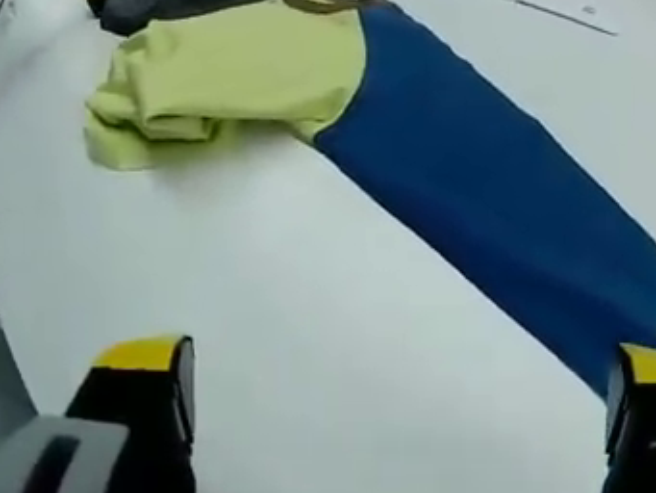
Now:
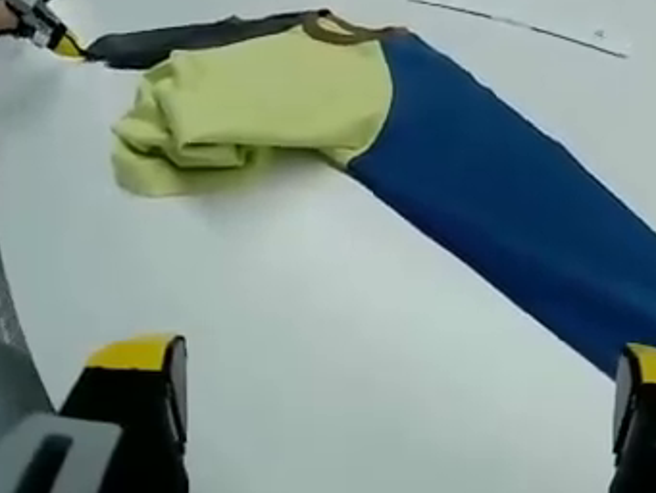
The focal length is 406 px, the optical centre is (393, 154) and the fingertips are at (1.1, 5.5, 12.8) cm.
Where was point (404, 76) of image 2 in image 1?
[379, 46]
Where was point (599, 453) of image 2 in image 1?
[590, 452]
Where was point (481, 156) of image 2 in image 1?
[454, 133]
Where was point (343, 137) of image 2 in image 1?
[311, 109]
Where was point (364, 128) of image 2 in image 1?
[333, 100]
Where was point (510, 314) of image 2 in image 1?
[479, 304]
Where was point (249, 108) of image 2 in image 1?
[218, 80]
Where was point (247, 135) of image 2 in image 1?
[213, 107]
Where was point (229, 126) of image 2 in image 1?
[196, 98]
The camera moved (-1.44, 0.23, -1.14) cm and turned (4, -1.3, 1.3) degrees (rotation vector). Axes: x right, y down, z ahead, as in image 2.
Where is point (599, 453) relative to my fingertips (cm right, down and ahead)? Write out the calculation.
Same point in image 1: (590, 452)
Lens distortion: too large to triangulate
Depth ≈ 13.4 cm
Right of the camera ≈ 9.7 cm
Down from the camera ≈ 14.1 cm
From the fingertips = (right, down, depth) - fingertips = (9.7, 14.1, 13.4) - (1.1, 5.5, 12.8) = (8.6, 8.6, 0.6) cm
Between the fingers? no
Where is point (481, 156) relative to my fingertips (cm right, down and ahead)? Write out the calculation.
Same point in image 1: (454, 133)
Lens distortion: small
With the camera's turn undone = (454, 133) rotated by (-4, 1.3, -1.3) degrees = (463, 160)
Shift in x = 463 - 481 = -18 px
Pixels from centre = 463 - 393 = 70 px
Depth = (focal length * move right - pixels from centre * move ahead) / shift = (406 * (-1.44) - 70 * (-1.14)) / (-18) = (-584.64 - (-79.8)) / (-18) = -504.84 / (-18) = 28.0 cm
Right of the camera = (x - centre x) * depth / focal length = (481 - 393) * 28.0 / 406 = 6.1 cm
Down from the camera = (y - centre y) * depth / focal length = (156 - 154) * 28.0 / 406 = 0.1 cm
From the fingertips = (right, down, depth) - fingertips = (6.1, 0.1, 28.0) - (1.1, 5.5, 12.8) = (5.0, -5.4, 15.2) cm
Between the fingers? no
